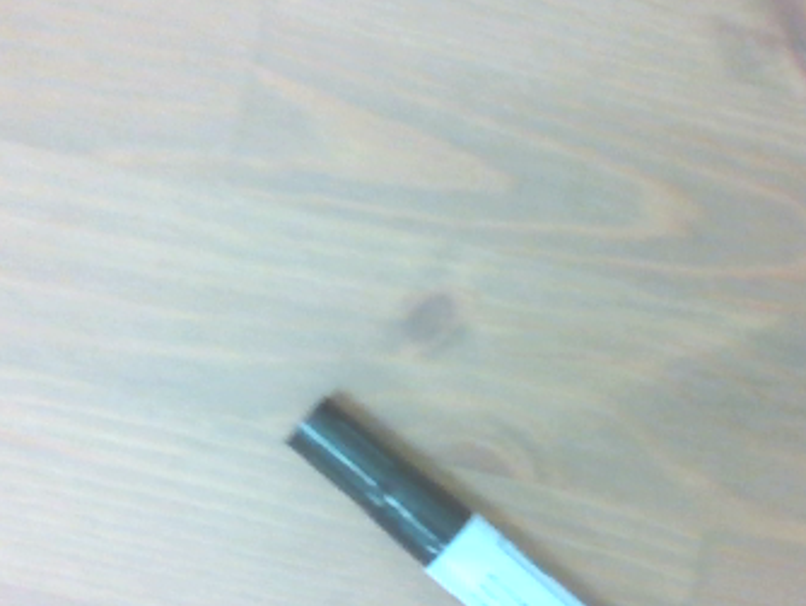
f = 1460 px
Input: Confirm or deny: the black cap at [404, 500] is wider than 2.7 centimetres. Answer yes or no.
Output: No.
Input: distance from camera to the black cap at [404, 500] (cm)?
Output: About 28.8 centimetres.
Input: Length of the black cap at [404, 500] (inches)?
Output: About 1.5 inches.
